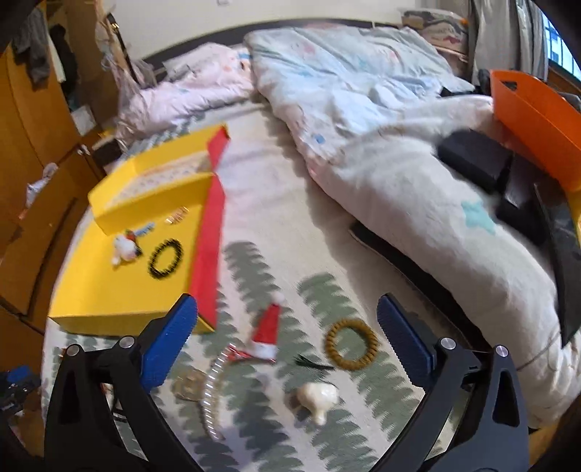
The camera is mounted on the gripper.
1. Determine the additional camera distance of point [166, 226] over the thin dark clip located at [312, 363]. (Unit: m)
~0.18 m.
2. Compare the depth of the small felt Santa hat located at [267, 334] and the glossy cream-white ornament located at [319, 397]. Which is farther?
The small felt Santa hat.
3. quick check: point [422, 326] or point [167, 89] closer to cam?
Point [422, 326].
